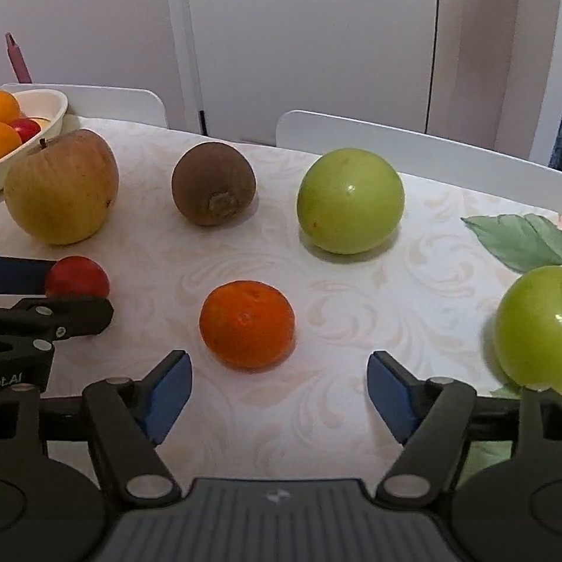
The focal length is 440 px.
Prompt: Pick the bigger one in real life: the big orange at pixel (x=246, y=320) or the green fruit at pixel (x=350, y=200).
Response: the green fruit

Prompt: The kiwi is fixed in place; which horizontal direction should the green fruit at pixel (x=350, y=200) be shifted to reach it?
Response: left

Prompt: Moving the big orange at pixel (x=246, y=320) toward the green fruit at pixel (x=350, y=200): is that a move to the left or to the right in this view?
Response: right

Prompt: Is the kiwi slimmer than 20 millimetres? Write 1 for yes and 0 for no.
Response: 0

